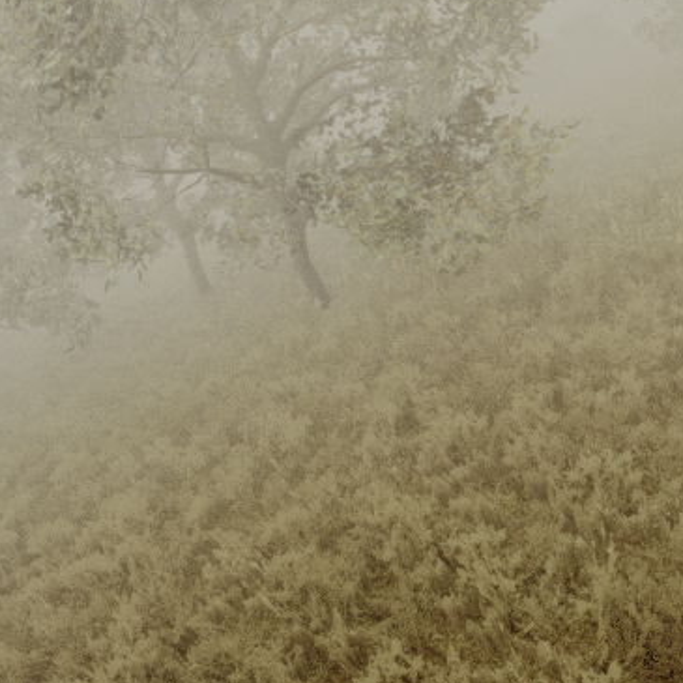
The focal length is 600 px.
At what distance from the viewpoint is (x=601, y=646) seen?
3.58 m

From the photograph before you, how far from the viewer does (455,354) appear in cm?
774

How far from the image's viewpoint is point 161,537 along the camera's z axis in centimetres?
677

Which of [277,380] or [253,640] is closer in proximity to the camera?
[253,640]

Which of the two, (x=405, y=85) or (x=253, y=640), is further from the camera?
(x=405, y=85)

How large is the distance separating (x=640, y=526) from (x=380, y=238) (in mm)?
5973

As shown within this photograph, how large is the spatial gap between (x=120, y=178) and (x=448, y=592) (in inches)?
713

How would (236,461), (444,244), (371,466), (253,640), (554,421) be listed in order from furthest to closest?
(444,244) > (236,461) > (371,466) > (554,421) > (253,640)

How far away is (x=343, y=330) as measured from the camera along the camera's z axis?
34.7ft

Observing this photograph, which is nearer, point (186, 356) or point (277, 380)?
point (277, 380)

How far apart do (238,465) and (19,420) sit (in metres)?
9.13

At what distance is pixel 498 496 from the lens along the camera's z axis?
5.52 m

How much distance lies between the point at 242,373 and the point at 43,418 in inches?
233

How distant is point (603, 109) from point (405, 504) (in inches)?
706

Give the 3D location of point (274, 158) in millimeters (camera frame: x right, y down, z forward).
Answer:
(-1270, -3415, 11537)

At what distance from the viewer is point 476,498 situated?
203 inches

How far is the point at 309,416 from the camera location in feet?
25.9

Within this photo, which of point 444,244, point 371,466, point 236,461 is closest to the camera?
point 371,466

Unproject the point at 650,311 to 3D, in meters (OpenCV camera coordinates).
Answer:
(3.75, -0.34, 7.29)

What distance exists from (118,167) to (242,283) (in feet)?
19.3

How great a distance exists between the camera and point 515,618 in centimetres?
437

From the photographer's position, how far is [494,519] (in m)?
5.17
